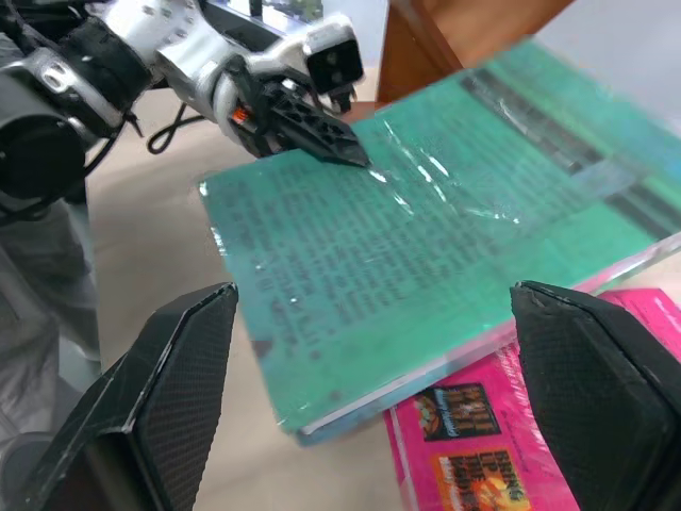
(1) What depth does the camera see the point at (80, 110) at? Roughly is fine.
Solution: 11 inches
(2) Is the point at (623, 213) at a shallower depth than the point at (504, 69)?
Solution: yes
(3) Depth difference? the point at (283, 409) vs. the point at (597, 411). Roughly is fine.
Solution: 4 inches
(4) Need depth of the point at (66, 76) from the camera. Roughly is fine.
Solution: 10 inches
